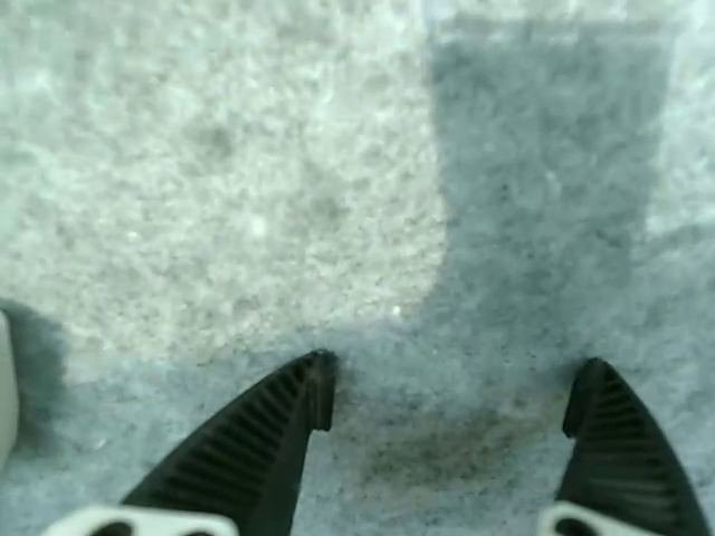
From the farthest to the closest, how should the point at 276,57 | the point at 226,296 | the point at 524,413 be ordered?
the point at 524,413 > the point at 226,296 > the point at 276,57

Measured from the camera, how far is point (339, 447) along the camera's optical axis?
13.2 centimetres

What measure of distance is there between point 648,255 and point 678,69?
0.036 meters

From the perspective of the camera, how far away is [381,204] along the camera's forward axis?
0.093 metres

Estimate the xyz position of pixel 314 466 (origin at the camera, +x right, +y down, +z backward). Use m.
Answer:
(-0.015, 0.053, -0.137)

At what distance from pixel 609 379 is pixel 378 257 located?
0.055 m

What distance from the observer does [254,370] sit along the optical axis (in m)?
0.116

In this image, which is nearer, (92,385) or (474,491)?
(92,385)

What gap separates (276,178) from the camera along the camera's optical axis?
0.293 ft

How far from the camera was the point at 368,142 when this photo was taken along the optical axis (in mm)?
86

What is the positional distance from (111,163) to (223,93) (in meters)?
0.024

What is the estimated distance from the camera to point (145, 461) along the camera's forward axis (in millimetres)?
132

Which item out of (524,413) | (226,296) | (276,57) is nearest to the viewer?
(276,57)

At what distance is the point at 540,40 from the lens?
78mm

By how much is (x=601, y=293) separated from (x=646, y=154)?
3.0cm

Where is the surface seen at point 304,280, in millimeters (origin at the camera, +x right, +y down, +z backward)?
(-14, 2, -103)

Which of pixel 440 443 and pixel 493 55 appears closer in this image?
pixel 493 55

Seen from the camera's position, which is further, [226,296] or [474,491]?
[474,491]

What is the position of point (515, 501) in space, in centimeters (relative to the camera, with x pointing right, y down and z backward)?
(4.2, 6.8, -14.8)

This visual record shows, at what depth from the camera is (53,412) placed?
0.122m

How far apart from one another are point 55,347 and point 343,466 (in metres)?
0.076

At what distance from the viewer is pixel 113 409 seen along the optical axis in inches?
4.78
